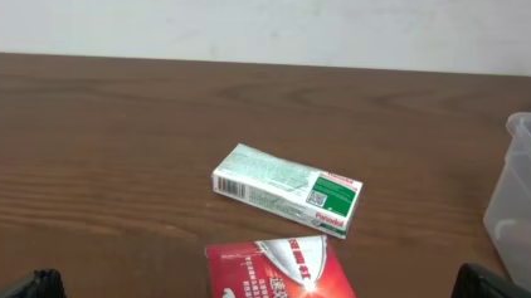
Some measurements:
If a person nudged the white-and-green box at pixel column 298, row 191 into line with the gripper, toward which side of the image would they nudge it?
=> Left.
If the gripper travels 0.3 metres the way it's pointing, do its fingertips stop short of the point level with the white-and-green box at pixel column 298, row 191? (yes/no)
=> No.
